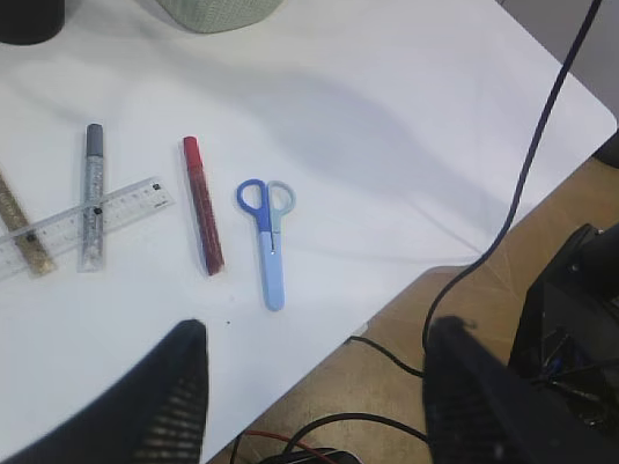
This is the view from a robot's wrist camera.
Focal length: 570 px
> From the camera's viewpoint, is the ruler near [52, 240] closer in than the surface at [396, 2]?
yes
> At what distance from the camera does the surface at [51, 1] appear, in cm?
47
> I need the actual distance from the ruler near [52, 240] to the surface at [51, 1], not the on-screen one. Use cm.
21
